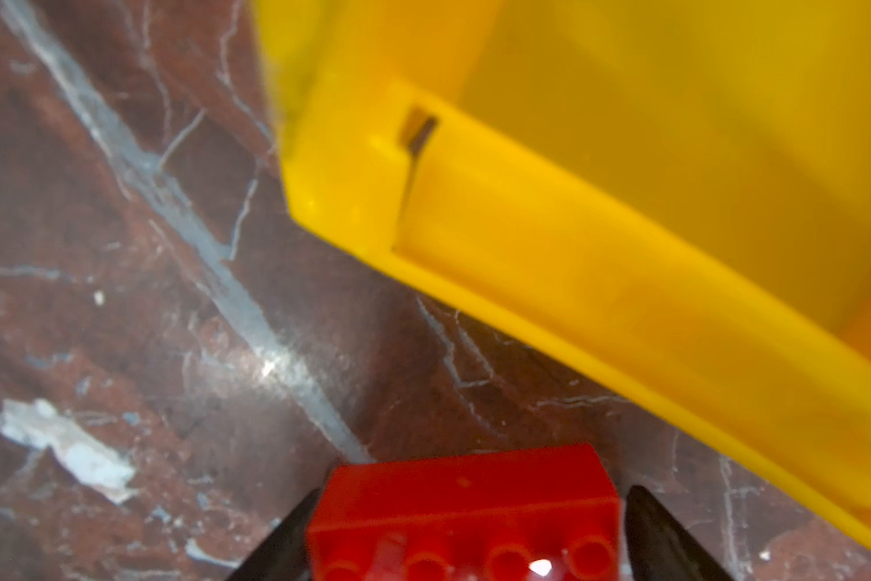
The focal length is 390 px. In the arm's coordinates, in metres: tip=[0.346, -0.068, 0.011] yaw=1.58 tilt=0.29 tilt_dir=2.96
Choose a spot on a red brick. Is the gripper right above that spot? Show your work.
Red brick: at (466, 550)
Going straight down, the gripper lands at: (474, 514)
Offset right in the picture ~ -0.003 m
Offset up in the picture ~ 0.007 m (as if seen from straight overhead; perspective puts the point's pixel below the landing spot)
Picture right, in the arm's axes = (cos(yaw), sin(yaw)) = (cos(1.58), sin(1.58)) = (-0.009, 1.000)
Picture up, in the arm's axes = (-sin(yaw), cos(yaw)) = (-1.000, -0.009)
Move = offset right * picture right + offset up * picture up = -0.003 * (-0.009, 1.000) + 0.007 * (-1.000, -0.009) = (-0.007, -0.003) m
New position = tip + move = (0.346, -0.068) + (-0.007, -0.003) = (0.339, -0.071) m
Distance to move = sqrt((-0.007)**2 + (-0.003)**2) = 0.008 m
Lined up (within 0.02 m)? 0.008 < 0.02, so yes
